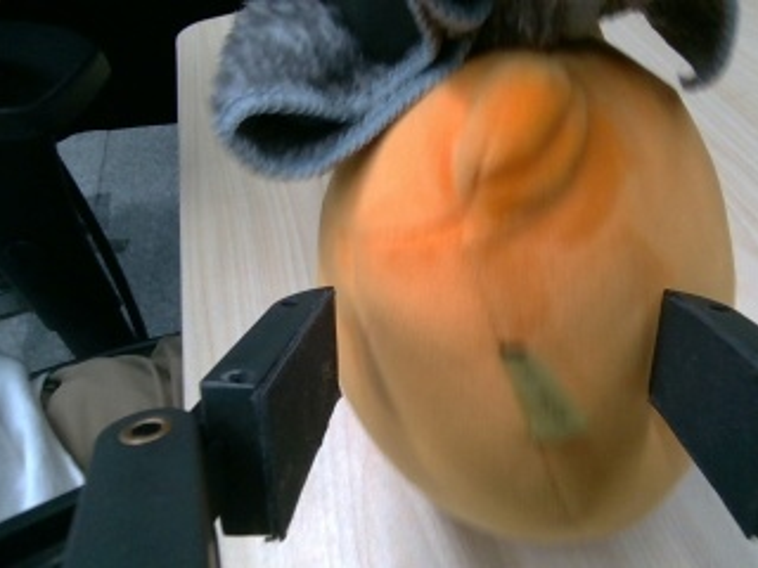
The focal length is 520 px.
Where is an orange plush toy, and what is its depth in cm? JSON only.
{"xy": [524, 207], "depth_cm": 11.0}
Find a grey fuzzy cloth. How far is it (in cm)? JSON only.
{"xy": [318, 86], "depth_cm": 10.6}
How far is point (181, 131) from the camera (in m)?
0.331
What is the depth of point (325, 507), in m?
0.182
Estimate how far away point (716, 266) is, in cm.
12.4
